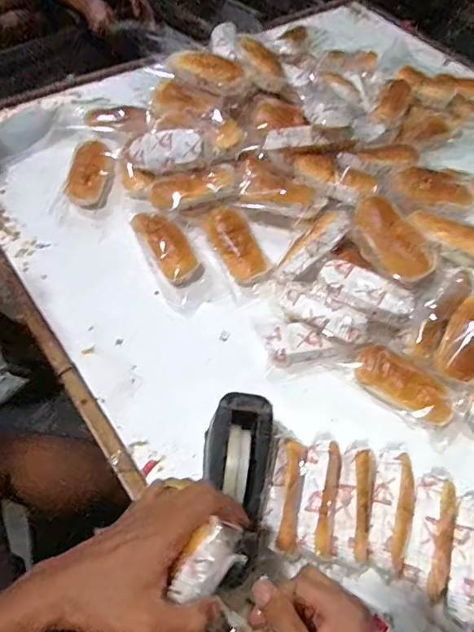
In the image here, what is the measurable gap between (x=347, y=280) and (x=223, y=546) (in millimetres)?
439

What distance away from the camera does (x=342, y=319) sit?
662 millimetres

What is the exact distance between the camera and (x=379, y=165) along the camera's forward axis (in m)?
0.787

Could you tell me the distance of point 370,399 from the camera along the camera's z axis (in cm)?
65.7

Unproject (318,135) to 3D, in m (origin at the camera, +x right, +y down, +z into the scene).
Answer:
(0.135, -0.297, 0.763)

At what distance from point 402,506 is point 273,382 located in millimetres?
233

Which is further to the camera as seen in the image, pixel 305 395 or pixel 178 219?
pixel 178 219

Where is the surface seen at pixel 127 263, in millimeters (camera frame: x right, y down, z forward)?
(-181, -87, 765)

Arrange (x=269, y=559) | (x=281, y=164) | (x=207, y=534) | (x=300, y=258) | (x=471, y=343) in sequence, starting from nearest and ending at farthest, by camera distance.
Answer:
1. (x=207, y=534)
2. (x=269, y=559)
3. (x=471, y=343)
4. (x=300, y=258)
5. (x=281, y=164)

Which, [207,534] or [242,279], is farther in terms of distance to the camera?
[242,279]

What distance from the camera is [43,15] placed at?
1.268 meters

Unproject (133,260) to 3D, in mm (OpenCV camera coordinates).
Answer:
(-172, -92, 766)

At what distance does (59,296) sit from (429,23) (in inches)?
54.92

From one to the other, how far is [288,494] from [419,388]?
24.3 cm

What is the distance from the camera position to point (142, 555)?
1.094ft

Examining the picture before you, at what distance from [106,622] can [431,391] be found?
0.505 metres

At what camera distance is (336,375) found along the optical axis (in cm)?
67.5

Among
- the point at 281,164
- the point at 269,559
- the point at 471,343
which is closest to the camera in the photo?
the point at 269,559

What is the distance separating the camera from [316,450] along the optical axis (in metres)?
0.586

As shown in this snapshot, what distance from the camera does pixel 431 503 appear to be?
560mm

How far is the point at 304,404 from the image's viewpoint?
2.192ft

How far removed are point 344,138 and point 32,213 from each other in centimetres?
55.5

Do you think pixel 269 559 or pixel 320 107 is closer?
pixel 269 559
